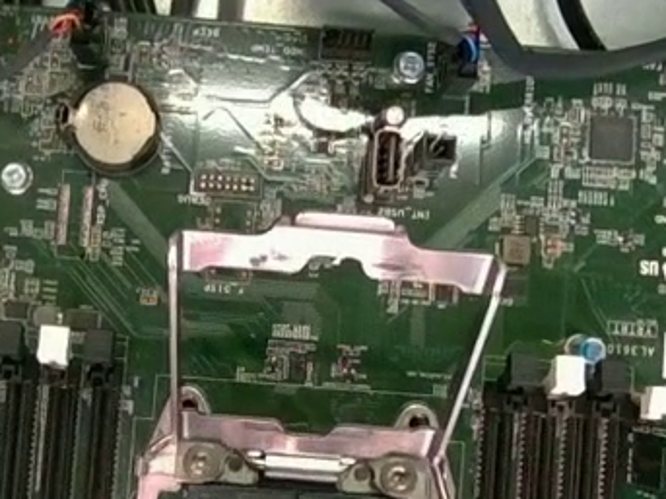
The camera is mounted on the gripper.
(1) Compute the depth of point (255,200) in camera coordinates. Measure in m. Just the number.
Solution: 0.190
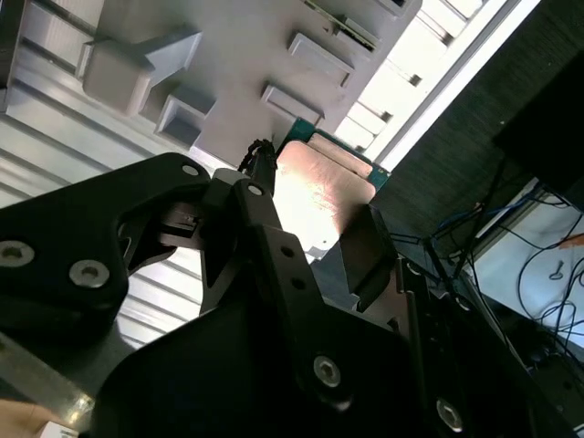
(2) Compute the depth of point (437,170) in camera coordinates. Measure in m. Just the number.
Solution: 1.270
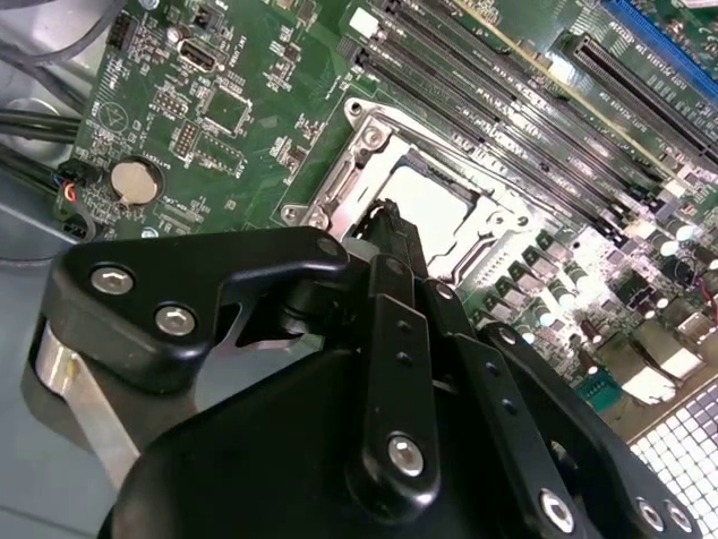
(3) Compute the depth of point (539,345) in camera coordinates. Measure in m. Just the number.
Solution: 0.251
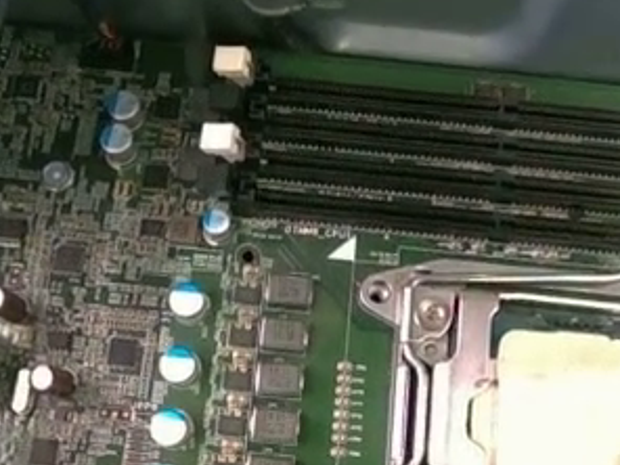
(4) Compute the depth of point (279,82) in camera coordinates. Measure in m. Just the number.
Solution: 0.213
